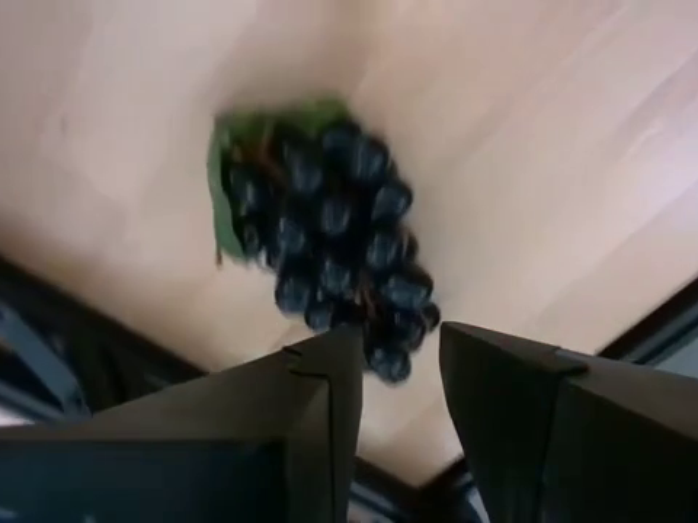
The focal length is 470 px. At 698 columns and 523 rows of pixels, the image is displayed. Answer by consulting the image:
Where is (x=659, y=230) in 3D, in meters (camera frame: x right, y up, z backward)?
(0.153, 0.015, -0.229)

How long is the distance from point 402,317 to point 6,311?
0.593 ft

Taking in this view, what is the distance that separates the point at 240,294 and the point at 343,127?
10.4 centimetres

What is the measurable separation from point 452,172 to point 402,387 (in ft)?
0.42

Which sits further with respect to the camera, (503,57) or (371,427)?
(371,427)

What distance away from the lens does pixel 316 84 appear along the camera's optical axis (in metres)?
0.19

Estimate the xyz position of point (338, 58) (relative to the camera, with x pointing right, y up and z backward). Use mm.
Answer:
(-4, 79, -184)

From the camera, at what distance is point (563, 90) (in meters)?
0.19

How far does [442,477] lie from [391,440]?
5.1 cm

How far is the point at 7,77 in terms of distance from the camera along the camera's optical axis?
183 millimetres

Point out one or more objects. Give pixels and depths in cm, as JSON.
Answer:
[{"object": "dark grapes", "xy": [327, 240], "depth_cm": 18.9}]

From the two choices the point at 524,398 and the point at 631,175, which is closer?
the point at 524,398

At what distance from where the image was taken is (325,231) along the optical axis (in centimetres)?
18.7

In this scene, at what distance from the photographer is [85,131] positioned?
0.20 meters

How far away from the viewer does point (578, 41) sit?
7.22 inches

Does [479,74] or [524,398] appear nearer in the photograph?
[524,398]

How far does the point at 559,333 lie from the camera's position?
0.855 feet

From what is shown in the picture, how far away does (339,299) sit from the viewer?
7.66 inches
